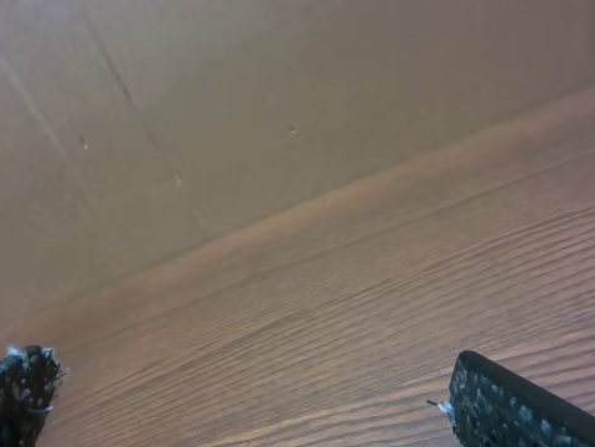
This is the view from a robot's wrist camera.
Between point (275,25) and point (134,211), the one that comes first in depth is point (275,25).
Measured point to point, point (275,25) and point (334,234) are 11.3 inches apart.
The direct distance between point (510,304) and point (134,211) works out to 20.6 inches.
The camera depth at point (119,385) is 16.5 inches.
A straight line from point (562,147) to point (119,385) would be 22.3 inches long.
Point (324,384) has a depth from the camera of 12.7 inches.
In this image, the depth of point (510,304) is roughly 12.7 inches.
The range from the camera to point (334,234) is 20.5 inches.
